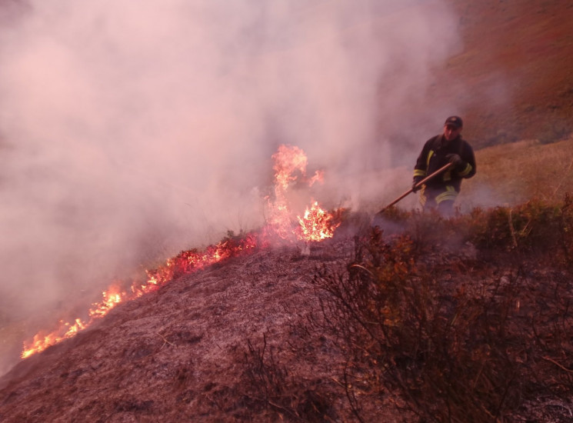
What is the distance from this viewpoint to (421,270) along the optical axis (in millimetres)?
2980

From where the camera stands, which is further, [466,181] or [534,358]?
[466,181]

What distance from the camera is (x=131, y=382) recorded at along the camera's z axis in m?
2.99

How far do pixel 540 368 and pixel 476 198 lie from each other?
6937 mm

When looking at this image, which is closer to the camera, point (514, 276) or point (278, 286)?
point (514, 276)

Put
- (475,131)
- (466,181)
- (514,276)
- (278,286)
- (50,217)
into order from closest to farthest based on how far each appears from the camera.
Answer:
(514,276) < (278,286) < (466,181) < (50,217) < (475,131)

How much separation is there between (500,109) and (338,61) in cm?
1529

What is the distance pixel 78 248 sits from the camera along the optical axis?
10961 millimetres

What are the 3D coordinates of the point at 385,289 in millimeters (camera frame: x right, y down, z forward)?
(766, 603, 2379)

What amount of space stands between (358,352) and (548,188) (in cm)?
729

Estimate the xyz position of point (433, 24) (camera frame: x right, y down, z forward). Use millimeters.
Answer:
(24249, -30914, 50844)

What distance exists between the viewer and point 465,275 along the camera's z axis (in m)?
3.27

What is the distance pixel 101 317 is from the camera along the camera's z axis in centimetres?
567

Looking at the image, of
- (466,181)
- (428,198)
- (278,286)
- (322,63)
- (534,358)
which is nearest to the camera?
(534,358)

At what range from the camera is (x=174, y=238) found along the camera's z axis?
34.5 feet

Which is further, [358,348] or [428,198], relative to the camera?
[428,198]

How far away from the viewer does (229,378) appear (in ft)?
8.43

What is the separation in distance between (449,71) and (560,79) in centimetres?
1404

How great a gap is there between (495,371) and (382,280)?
878 mm

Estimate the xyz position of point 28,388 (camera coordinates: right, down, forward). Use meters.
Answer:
(-3.05, 2.10, 3.64)

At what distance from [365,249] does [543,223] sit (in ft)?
6.80

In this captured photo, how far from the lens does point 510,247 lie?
3641mm

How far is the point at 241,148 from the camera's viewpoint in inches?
699
